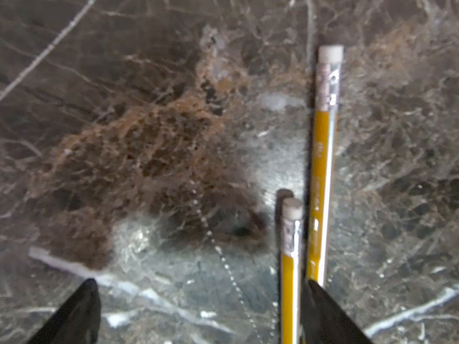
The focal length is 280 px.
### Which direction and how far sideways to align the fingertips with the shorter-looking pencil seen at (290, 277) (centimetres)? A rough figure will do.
Laterally, the shorter-looking pencil seen at (290, 277) lies away from the gripper tips by 4 cm to the right.

